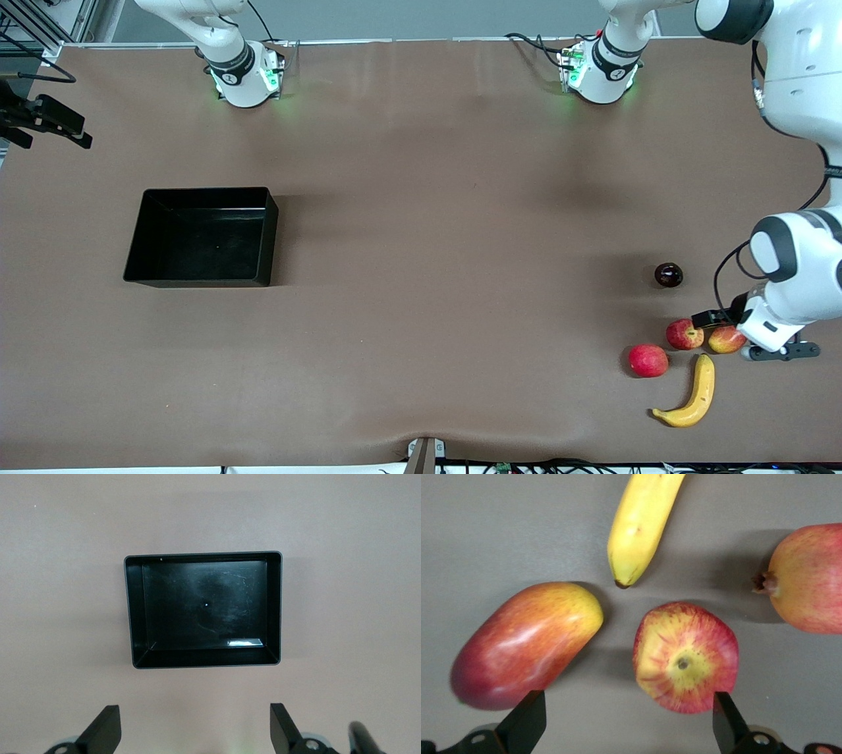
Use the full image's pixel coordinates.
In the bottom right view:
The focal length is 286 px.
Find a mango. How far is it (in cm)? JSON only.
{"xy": [527, 639], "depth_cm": 18.4}
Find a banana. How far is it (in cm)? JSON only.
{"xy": [651, 501], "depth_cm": 19.0}
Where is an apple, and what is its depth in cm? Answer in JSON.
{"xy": [685, 658], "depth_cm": 17.3}
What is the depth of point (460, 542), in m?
0.23
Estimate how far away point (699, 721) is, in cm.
24.2
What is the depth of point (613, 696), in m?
0.24
